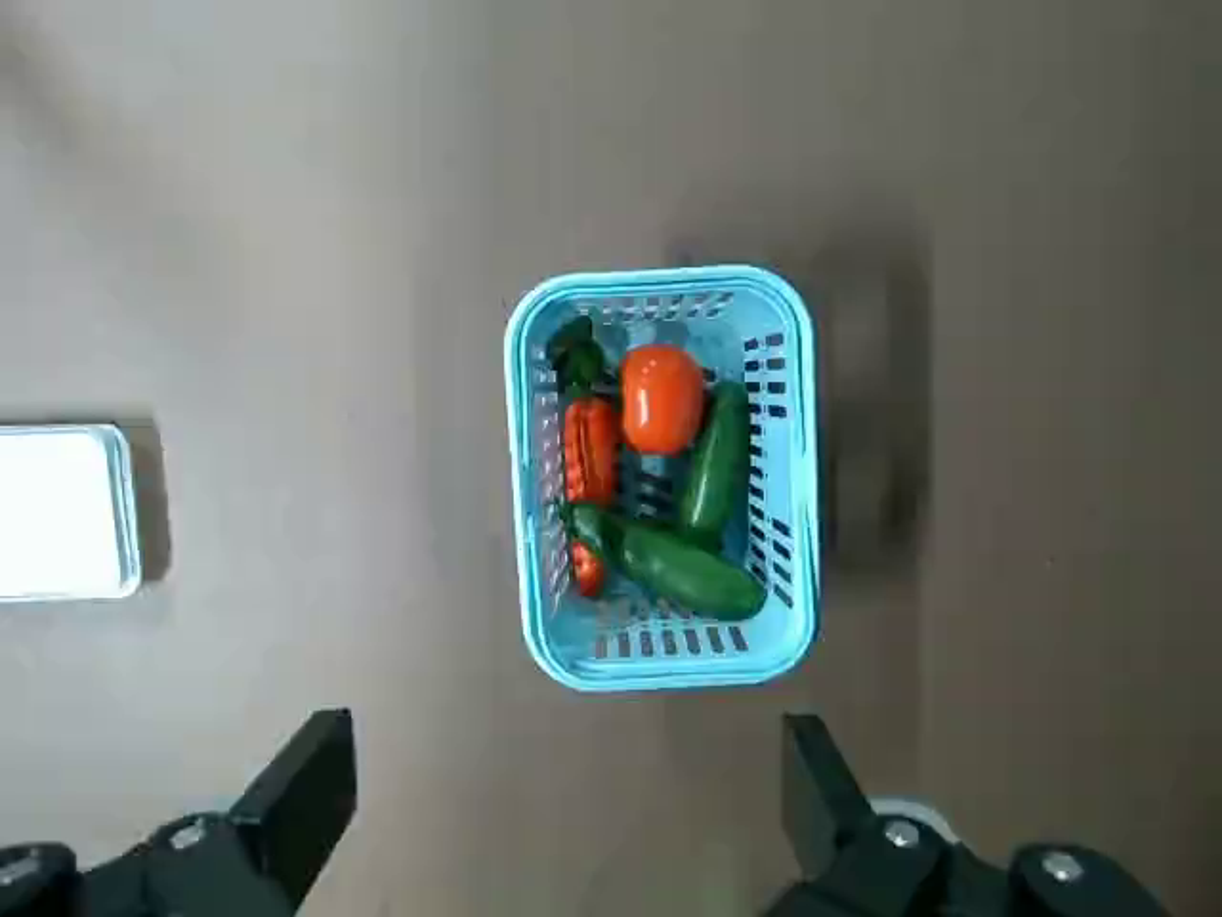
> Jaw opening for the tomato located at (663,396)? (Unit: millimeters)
~63 mm
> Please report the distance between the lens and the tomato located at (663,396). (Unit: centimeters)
~54.8 cm
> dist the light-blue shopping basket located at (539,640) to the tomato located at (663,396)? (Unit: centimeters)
~19.7 cm
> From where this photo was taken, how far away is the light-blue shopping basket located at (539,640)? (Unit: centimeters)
~48.4 cm
